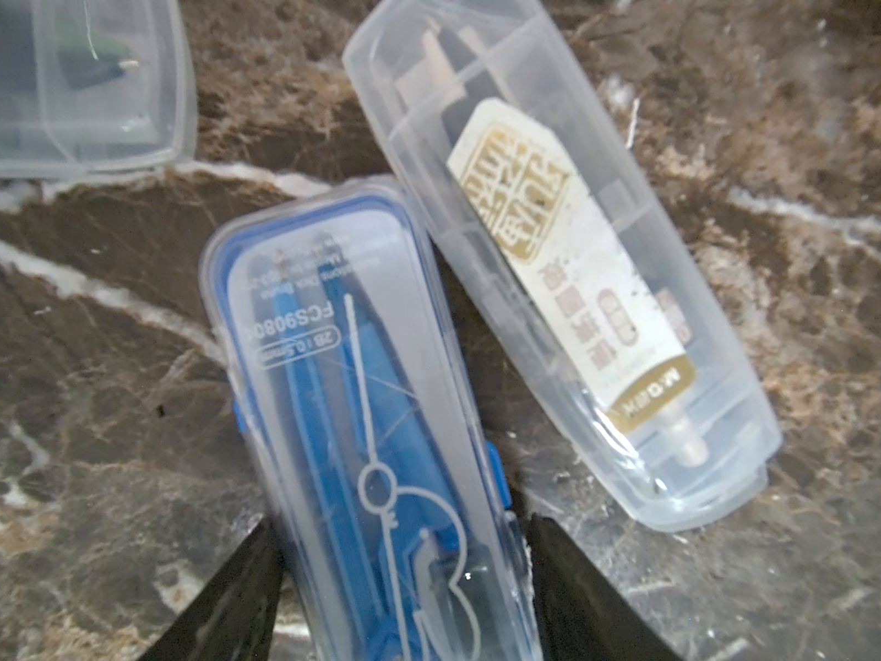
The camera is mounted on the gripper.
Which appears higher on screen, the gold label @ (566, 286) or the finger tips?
In the image, the gold label @ (566, 286) appears higher than the finger tips.

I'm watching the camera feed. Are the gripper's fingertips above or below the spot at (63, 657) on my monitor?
The gripper's fingertips appear above the spot at (63, 657) in the picture.

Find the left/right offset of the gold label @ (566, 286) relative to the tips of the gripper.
The off-center distance of the gold label @ (566, 286) from the gripper centerline is 3.5cm right.

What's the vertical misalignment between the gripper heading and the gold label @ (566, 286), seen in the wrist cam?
Seen from the wrist camera, the gold label @ (566, 286) sits off the gripper axis vertically, at 6.0cm up.

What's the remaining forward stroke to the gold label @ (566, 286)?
Moving straight along its axis, the tool tip reaches the level of the gold label @ (566, 286) after 1.2cm.

